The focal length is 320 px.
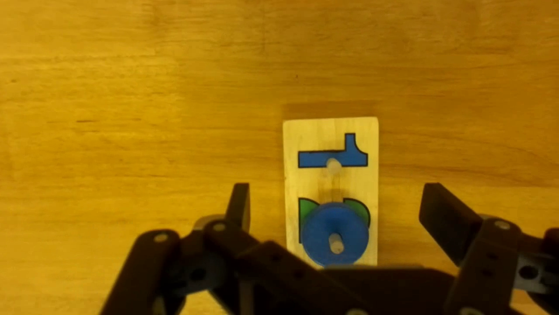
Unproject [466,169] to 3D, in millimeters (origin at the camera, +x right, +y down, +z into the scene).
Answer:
(111, 6, 191)

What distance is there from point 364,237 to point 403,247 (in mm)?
32

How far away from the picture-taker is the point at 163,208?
203 mm

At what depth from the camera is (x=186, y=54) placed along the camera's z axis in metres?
0.188

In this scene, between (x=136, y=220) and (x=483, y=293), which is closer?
(x=483, y=293)

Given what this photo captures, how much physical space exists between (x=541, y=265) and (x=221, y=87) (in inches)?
6.60

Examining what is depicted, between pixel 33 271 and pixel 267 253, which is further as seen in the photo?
pixel 33 271

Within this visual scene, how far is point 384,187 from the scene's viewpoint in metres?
0.195

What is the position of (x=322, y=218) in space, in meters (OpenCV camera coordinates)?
(0.025, 0.035, 0.187)

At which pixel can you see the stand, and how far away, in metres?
(308, 135), 0.190 metres

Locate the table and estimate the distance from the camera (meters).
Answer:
(131,131), 0.197 meters

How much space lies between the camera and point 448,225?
0.450 ft

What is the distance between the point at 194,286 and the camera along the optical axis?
0.112 m

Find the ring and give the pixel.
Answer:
(322, 230)

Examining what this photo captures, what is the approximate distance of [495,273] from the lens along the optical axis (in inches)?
3.34

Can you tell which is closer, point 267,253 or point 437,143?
point 267,253

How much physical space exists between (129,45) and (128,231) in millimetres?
115

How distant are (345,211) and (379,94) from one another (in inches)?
2.78

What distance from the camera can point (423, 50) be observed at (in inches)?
7.14

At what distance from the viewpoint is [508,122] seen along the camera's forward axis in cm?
18.5
